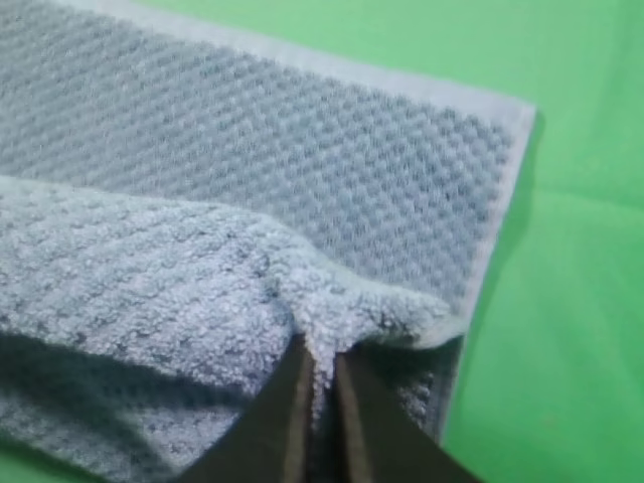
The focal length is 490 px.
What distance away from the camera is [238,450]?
0.235 feet

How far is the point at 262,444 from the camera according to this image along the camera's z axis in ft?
0.241

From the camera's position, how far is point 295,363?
0.099 meters

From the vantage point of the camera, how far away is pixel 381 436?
7.6 cm

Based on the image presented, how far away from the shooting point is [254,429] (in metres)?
0.078

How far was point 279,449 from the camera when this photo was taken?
0.072m

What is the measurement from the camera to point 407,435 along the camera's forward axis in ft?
0.251

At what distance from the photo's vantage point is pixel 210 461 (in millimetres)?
69
